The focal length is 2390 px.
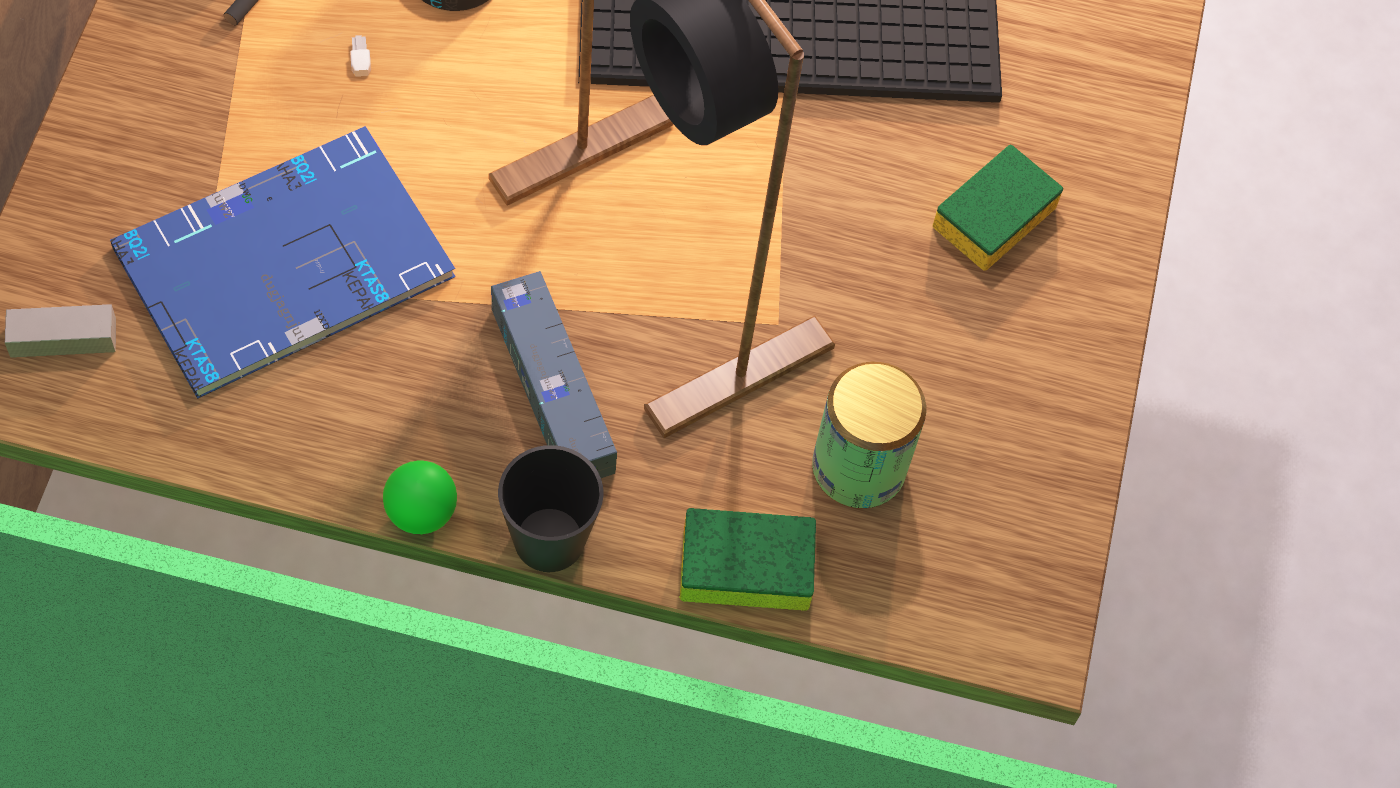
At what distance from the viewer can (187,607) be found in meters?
1.674

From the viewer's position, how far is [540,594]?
250.8 centimetres

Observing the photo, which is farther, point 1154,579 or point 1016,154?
point 1154,579

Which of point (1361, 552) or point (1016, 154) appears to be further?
point (1361, 552)

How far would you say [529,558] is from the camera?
70.11 inches

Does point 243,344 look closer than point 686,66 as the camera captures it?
No

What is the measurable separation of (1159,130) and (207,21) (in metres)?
0.811

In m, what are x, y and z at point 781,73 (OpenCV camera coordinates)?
(0.069, -0.270, 2.007)

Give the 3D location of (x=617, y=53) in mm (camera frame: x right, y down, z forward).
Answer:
(-69, -286, 2005)

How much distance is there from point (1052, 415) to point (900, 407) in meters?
0.186

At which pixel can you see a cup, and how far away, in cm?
(550, 505), 181.8 cm

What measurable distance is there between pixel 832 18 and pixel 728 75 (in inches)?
20.91

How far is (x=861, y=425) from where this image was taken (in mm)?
1754

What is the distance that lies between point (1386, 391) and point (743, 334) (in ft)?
3.754

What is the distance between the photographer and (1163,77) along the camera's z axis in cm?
205.3

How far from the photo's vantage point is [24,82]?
2176mm

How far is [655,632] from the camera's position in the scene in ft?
8.191

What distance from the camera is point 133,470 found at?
5.965 ft
